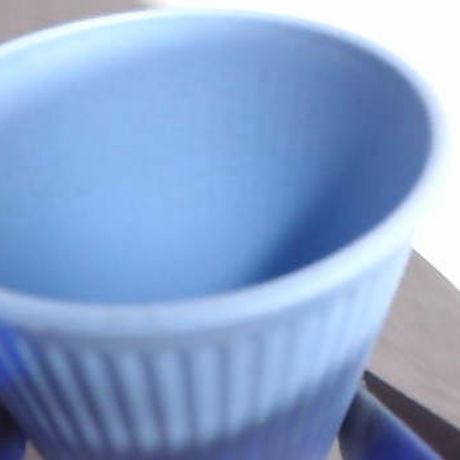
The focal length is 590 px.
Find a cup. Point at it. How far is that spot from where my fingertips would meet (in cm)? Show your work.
Where the fingertips would meet: pixel (183, 371), depth ≈ 13.4 cm
Cup: pixel (162, 275), depth ≈ 14.2 cm
Forward = object depth - fingertip depth = 14.2 - 13.4 = 0.8 cm
Right of the fingertips ≈ -0.5 cm
Down from the fingertips ≈ -2.2 cm
Total distance = √(forward² + right² + down²) = √(0.8² + (-0.5)² + (-2.2)²) = 2.4 cm
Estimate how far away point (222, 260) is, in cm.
13.9
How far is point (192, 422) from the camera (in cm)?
7.4
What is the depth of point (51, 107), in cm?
11.2
